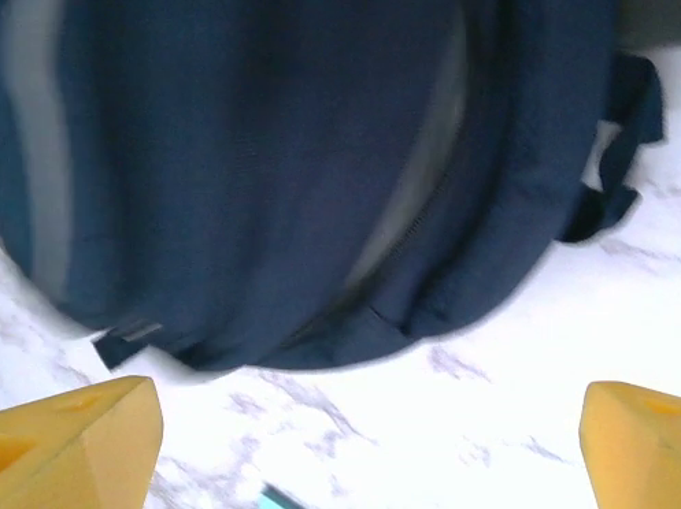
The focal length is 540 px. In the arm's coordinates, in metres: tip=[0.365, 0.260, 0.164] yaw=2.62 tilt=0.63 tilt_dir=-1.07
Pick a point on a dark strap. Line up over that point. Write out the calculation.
Dark strap: pixel (622, 159)
Where the gripper would land: (525, 272)
Error right in the picture ≈ 0.021 m
Error up in the picture ≈ 0.033 m
Picture right, in the arm's axes = (cos(yaw), sin(yaw)) = (cos(2.62), sin(2.62)) = (-0.867, 0.498)
Picture up, in the arm's axes = (-sin(yaw), cos(yaw)) = (-0.498, -0.867)
Move = error right × picture right + error up × picture up = 0.021 × (-0.867, 0.498) + 0.033 × (-0.498, -0.867) = (-0.035, -0.018) m
New position = tip + move = (0.365, 0.260) + (-0.035, -0.018) = (0.330, 0.242) m
Length of the move = √((-0.035)² + (-0.018)²) = 0.039 m
Lined up before moving (within 0.02 m)? 0.039 ≥ 0.02, so no
